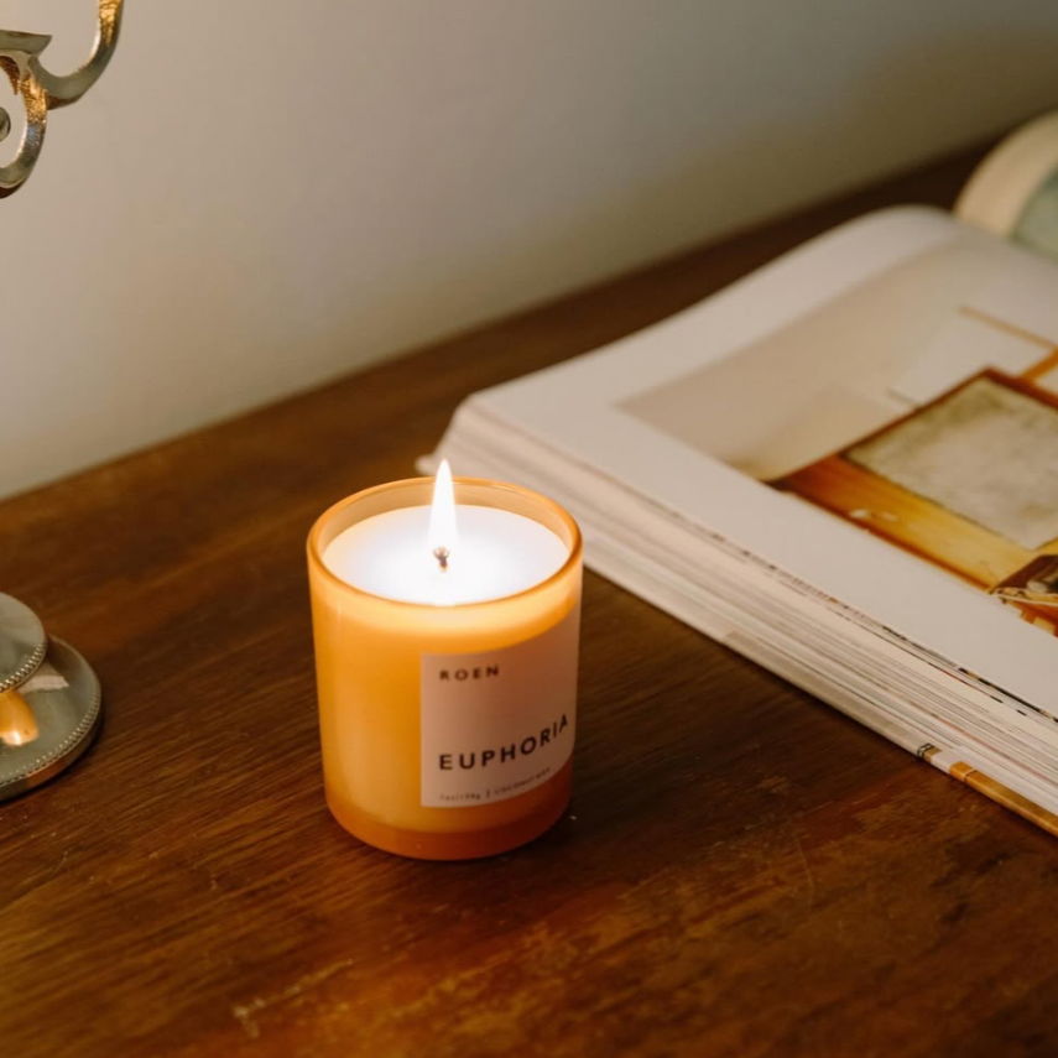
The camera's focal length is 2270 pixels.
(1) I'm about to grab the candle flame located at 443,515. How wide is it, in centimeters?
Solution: 0.7 cm wide.
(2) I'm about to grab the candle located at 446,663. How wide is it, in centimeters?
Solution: 7.5 cm wide.
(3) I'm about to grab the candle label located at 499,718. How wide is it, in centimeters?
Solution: 5.0 cm wide.
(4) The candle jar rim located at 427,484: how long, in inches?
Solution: Roughly 3.1 in.
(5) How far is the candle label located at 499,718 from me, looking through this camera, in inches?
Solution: The candle label located at 499,718 sits about 25.6 in away.
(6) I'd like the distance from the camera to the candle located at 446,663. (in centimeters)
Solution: 63.6 cm, roughly.
